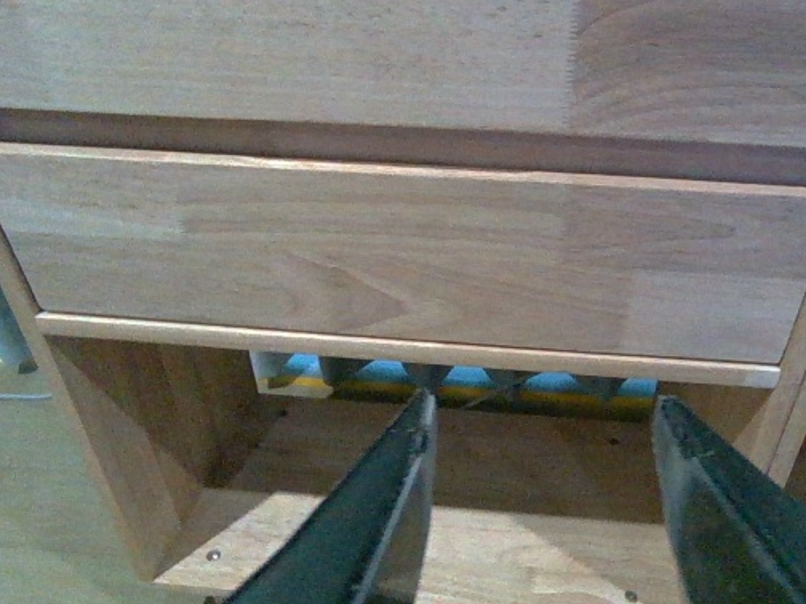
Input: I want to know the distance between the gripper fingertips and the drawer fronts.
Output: Close to 32.8 cm.
